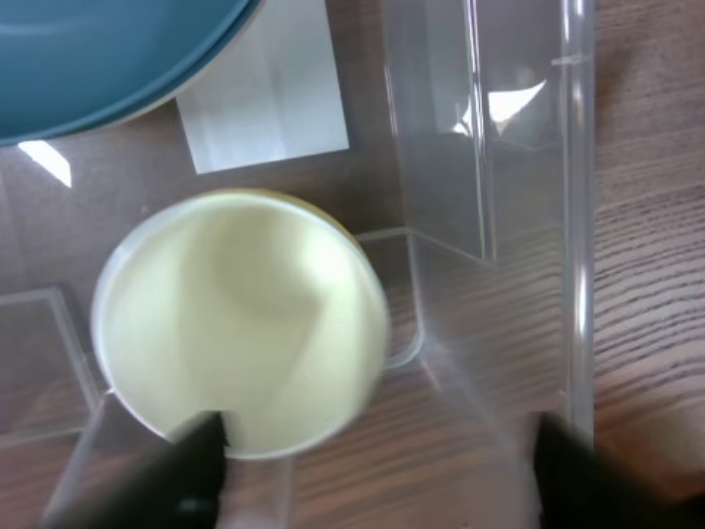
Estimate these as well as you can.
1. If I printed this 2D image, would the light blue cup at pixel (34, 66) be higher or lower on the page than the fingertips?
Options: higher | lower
higher
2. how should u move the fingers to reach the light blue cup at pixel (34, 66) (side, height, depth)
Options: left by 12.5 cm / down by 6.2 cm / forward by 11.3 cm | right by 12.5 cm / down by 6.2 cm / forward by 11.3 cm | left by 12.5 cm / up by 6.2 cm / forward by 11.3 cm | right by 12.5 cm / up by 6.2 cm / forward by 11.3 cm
left by 12.5 cm / up by 6.2 cm / forward by 11.3 cm
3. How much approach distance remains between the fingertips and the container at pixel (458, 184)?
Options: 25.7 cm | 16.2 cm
16.2 cm
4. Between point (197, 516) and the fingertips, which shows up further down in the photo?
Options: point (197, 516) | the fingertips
point (197, 516)
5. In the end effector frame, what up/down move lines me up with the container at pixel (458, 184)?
Up by 0.4 cm
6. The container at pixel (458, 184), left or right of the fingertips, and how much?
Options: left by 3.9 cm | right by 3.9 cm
right by 3.9 cm
